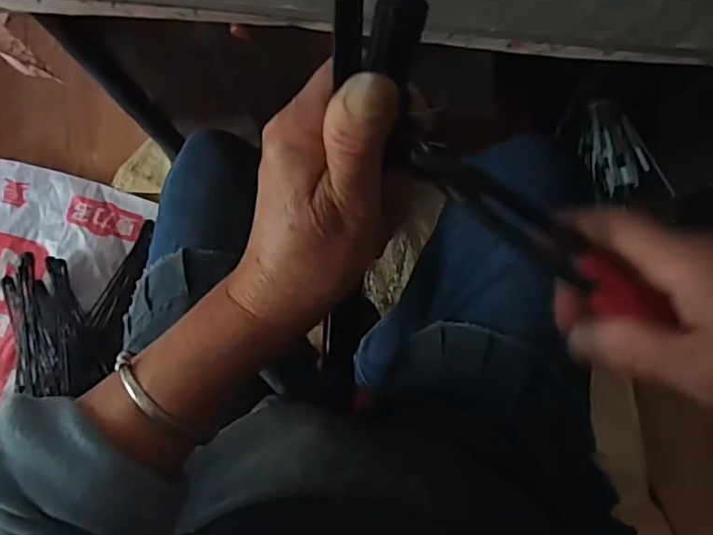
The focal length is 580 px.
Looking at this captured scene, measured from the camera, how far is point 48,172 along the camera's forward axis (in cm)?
107.5

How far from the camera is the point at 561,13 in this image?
331 mm

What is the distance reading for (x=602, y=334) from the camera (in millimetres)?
250

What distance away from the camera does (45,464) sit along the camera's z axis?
23.3cm

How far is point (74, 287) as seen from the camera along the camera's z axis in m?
1.056

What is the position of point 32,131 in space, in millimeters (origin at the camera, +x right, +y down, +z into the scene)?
(-627, -264, 1115)

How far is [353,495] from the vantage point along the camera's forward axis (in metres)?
0.348

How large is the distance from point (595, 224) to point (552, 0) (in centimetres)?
15.4

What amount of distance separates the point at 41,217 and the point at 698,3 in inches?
42.57

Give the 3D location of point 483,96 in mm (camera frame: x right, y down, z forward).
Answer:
(221, -298, 1000)

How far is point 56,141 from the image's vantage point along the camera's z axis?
1116 mm

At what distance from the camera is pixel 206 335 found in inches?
9.61

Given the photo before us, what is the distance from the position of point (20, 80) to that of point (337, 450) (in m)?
1.050

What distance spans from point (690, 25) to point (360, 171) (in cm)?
24.7

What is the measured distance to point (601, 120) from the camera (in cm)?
112.4

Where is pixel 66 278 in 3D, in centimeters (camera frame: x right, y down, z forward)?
(-52.0, 1.8, 103.6)

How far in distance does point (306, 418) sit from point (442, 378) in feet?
0.437
